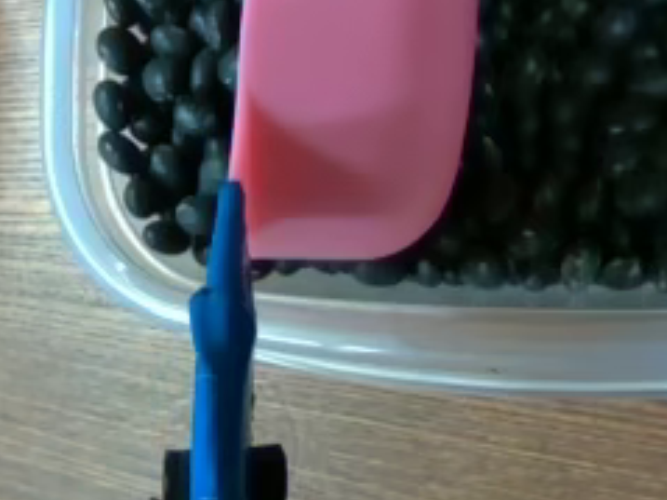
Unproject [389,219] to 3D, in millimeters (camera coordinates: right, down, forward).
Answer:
(8, -5, 142)

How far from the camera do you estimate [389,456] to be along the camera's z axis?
222 mm

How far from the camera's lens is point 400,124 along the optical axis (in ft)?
0.454

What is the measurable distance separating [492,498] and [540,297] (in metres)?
0.062

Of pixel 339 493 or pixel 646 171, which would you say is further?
pixel 339 493

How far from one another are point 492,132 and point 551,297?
0.034 meters

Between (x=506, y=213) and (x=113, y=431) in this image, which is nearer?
(x=506, y=213)

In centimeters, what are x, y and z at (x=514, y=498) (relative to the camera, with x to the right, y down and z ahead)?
(4.0, 5.6, 21.0)

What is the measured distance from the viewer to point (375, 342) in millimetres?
153

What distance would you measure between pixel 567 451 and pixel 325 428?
5.8cm

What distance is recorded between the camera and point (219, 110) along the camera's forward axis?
164 mm

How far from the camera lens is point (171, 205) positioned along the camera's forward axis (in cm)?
16.8

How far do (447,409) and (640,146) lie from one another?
7.8 centimetres

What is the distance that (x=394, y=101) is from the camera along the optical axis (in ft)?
0.450

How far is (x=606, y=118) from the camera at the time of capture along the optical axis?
17.6 centimetres

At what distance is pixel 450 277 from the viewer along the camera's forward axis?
0.173 meters

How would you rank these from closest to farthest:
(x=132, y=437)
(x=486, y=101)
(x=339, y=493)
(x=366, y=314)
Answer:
1. (x=366, y=314)
2. (x=486, y=101)
3. (x=339, y=493)
4. (x=132, y=437)

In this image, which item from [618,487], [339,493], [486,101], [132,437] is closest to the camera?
[486,101]

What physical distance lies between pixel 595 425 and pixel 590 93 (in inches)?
2.86

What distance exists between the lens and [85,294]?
26.1 cm

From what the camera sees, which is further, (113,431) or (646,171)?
(113,431)

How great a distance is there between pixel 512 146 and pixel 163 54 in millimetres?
69

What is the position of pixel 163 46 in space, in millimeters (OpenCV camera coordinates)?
(-32, -38, 166)
